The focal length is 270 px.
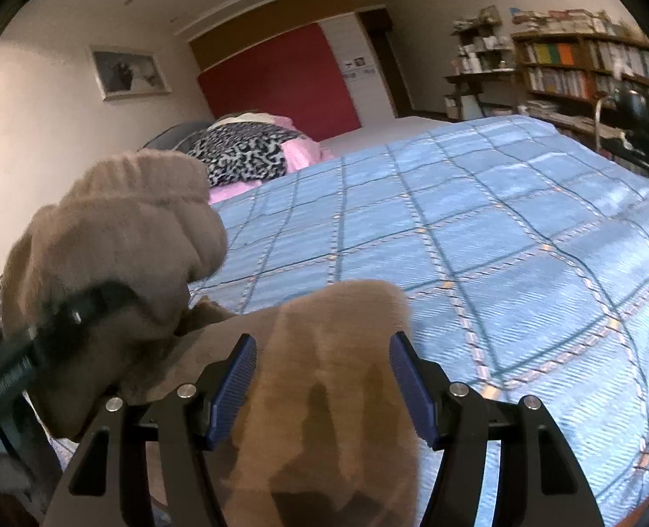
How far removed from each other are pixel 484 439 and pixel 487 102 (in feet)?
11.98

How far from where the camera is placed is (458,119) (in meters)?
2.77

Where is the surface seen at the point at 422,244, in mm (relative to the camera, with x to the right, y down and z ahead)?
(123, -24, 321)

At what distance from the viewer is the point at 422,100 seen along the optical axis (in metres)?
3.97

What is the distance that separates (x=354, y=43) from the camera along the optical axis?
2.82 metres

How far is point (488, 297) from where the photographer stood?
0.20 metres

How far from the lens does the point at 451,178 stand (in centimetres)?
44.5

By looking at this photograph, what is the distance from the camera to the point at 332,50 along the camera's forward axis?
9.245 feet

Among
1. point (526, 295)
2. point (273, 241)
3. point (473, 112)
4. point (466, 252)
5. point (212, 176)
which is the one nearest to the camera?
point (526, 295)

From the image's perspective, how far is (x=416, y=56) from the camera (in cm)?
329.8

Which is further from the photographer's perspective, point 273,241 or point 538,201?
point 273,241

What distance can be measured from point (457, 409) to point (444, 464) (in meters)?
0.02

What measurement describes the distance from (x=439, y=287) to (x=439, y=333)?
6.2 cm

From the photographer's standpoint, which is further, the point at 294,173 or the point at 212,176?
the point at 212,176

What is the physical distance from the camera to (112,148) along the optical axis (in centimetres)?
126.0

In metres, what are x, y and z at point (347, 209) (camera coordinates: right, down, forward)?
(0.043, -0.103, 0.495)

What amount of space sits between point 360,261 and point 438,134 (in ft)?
1.73
